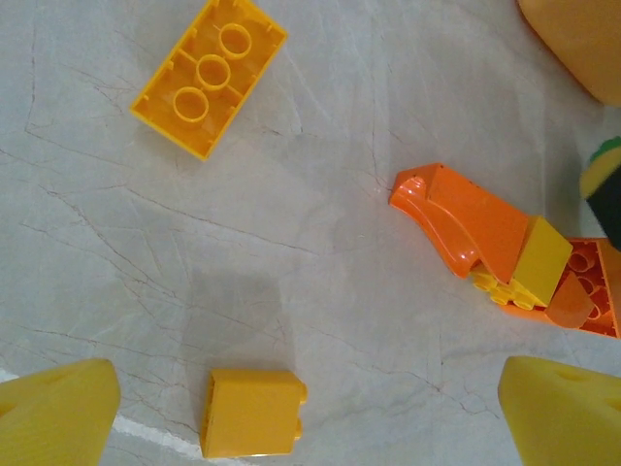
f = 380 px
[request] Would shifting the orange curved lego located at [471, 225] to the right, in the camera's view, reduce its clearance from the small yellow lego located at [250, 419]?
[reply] No.
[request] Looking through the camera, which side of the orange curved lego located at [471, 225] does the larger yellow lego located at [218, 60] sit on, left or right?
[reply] Left.
